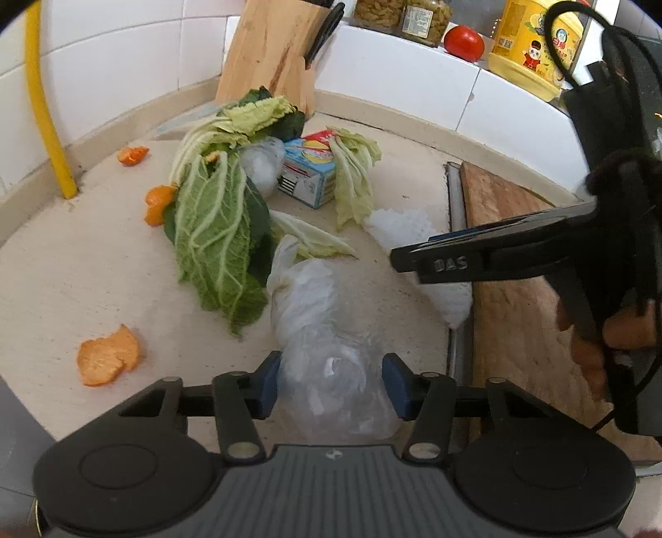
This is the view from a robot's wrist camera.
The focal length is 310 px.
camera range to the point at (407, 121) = 44 cm
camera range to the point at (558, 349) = 19 cm
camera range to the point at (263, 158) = 25 cm
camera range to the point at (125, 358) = 14 cm
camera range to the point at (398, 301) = 22 cm
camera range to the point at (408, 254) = 17 cm
